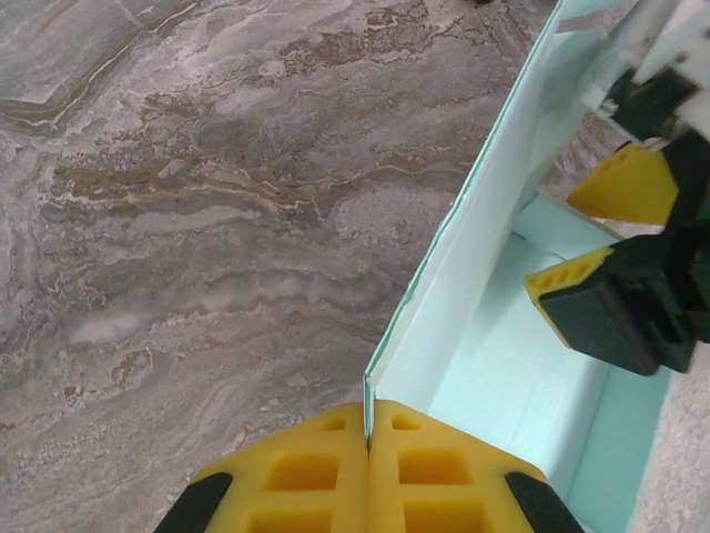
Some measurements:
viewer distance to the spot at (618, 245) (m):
0.175
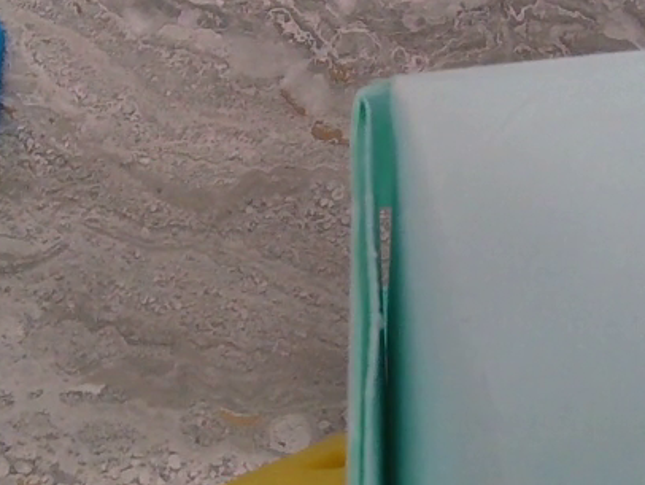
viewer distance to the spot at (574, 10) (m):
0.185
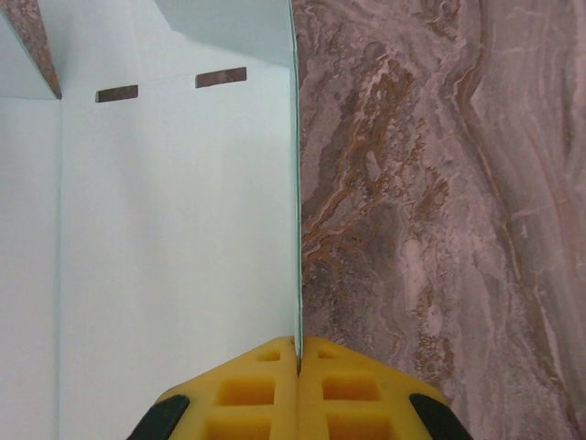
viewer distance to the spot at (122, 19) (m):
0.151
